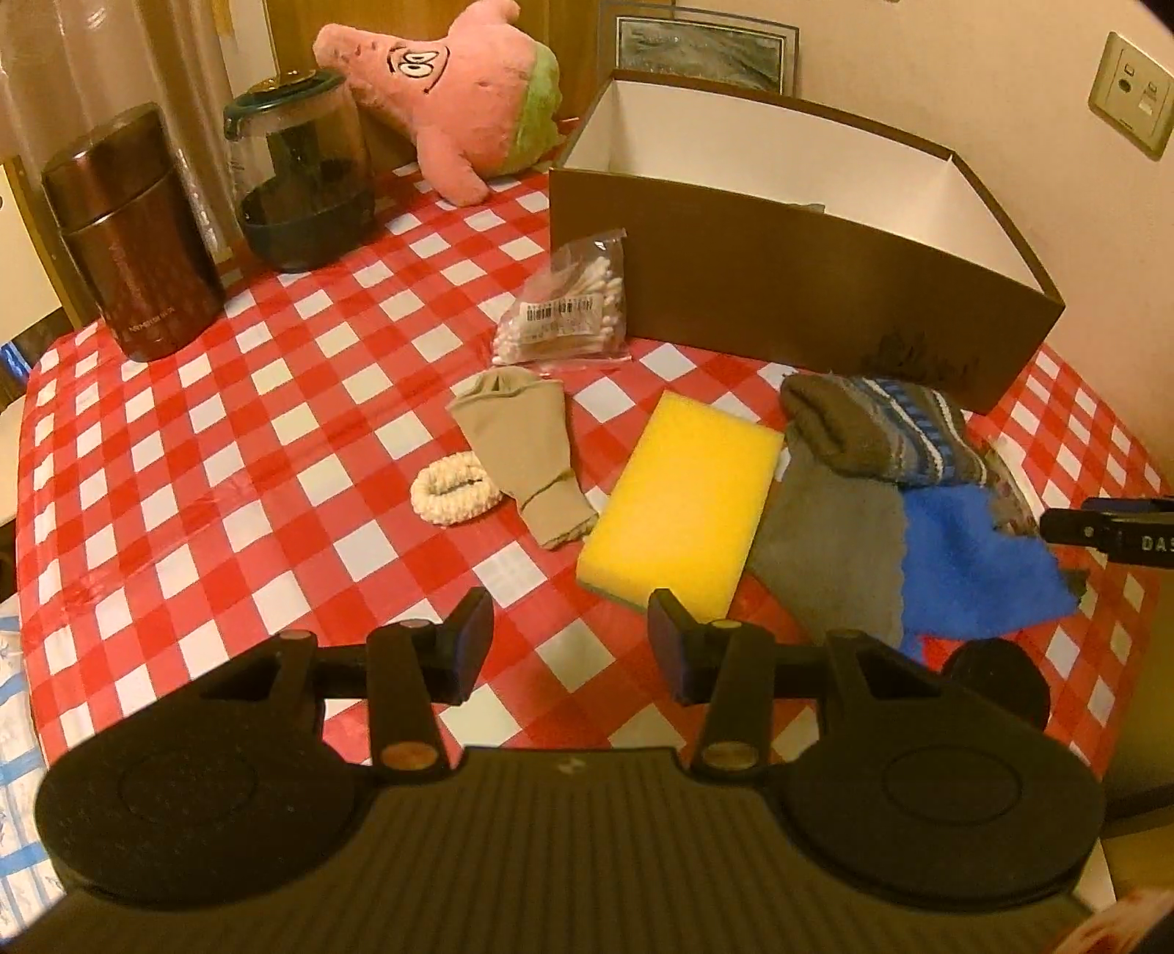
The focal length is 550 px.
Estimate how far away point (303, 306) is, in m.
0.38
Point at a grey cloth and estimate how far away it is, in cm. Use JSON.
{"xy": [829, 541], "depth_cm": 24.6}
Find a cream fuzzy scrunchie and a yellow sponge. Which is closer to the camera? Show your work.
Cream fuzzy scrunchie: pixel (450, 492), depth ≈ 28.8 cm
Yellow sponge: pixel (679, 521), depth ≈ 24.2 cm
Comparison: 24.2 < 28.8
Closer: yellow sponge
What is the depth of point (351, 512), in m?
0.28
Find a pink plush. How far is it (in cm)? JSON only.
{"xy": [475, 97], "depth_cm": 38.3}
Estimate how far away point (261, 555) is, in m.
0.26
